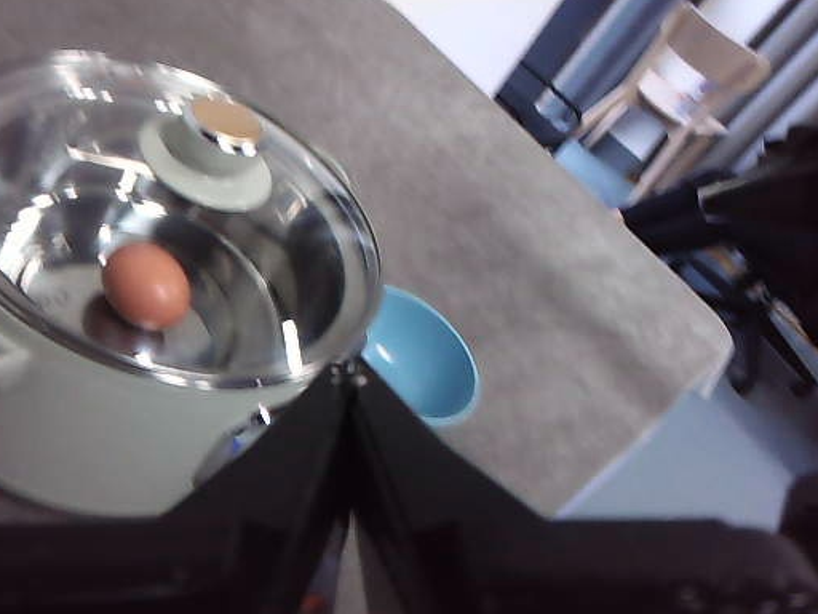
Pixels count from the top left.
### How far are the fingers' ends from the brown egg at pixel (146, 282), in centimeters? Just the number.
29.2

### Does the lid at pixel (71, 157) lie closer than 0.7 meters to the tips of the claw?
Yes

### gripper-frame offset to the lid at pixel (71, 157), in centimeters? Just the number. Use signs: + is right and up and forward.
-16.6, -3.8, +31.2

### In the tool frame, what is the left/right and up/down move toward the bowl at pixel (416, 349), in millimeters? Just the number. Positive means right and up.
+53, -208

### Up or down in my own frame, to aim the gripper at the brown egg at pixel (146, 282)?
down

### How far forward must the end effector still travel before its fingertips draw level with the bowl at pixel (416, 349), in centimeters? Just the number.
37.9

